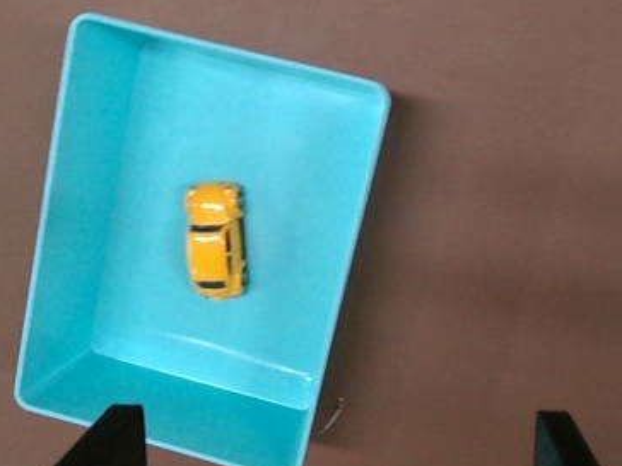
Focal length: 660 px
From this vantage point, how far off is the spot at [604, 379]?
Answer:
Its depth is about 571 mm.
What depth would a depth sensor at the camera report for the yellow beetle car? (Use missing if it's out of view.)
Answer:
Looks like 575 mm.
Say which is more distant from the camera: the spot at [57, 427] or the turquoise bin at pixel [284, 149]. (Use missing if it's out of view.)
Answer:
The spot at [57, 427], by depth.
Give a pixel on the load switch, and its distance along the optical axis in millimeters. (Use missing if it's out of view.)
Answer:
missing
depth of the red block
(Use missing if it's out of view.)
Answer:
missing
